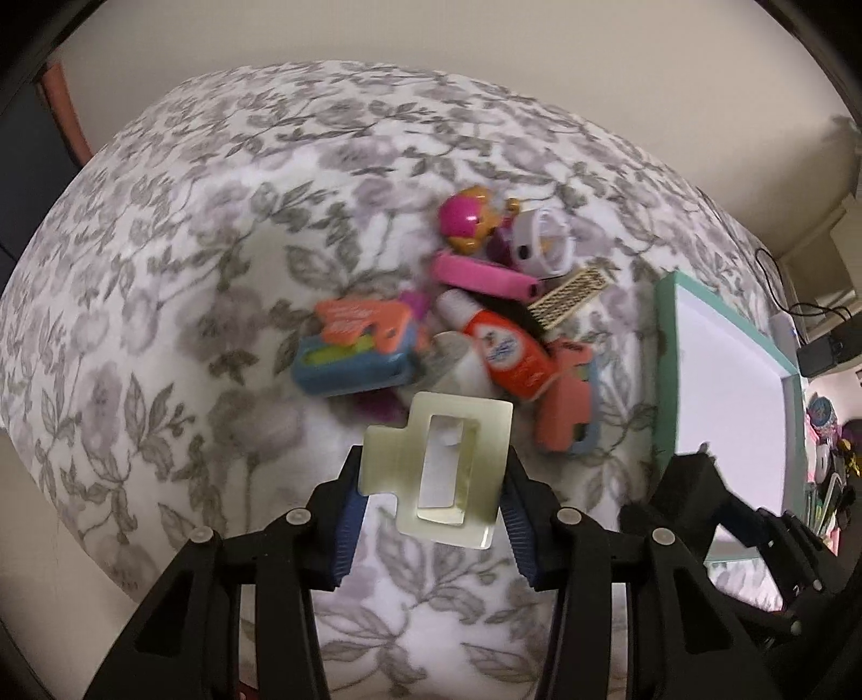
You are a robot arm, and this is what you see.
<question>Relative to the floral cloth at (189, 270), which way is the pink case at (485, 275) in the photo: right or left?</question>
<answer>Right</answer>
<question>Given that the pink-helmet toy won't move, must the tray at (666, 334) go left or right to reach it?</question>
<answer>Left</answer>
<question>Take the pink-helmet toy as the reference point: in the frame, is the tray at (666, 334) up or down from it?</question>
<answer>Down</answer>
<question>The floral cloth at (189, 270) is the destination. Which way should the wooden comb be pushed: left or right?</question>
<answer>Left</answer>
